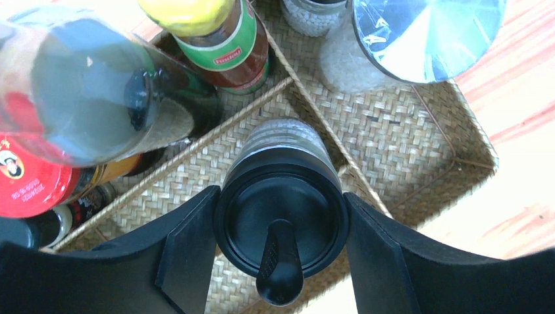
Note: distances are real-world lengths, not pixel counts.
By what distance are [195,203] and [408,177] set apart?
0.795 feet

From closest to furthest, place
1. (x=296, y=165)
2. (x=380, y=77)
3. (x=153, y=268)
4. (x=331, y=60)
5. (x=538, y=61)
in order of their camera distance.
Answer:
(x=153, y=268), (x=296, y=165), (x=380, y=77), (x=331, y=60), (x=538, y=61)

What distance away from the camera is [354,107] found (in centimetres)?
28.2

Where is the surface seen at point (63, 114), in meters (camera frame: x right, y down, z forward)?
(-0.071, -0.014, 0.095)

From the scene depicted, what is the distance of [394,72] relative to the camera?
12.9 centimetres

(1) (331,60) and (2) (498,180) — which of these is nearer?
(1) (331,60)

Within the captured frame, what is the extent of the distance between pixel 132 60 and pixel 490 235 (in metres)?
0.368

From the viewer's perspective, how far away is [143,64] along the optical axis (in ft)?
0.391

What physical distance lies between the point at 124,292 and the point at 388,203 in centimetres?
27.8

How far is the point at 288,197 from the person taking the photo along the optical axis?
12.0 centimetres

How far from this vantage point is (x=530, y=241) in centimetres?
30.3

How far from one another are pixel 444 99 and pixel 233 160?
0.203 meters

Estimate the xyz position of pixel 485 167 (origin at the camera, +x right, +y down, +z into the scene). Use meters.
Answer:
(0.180, 0.009, 0.240)

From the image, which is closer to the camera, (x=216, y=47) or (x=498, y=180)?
(x=216, y=47)

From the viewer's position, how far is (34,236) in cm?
19.0

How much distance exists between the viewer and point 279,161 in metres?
0.121

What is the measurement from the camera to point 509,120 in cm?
28.6

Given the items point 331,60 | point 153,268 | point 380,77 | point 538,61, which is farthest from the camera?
point 538,61

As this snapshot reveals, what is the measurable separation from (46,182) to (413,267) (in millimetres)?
178

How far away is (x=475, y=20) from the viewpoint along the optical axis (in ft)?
0.408

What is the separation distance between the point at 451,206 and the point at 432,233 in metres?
0.081

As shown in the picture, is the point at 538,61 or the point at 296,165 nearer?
the point at 296,165

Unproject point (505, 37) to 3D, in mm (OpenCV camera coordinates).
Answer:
(225, -118, 275)
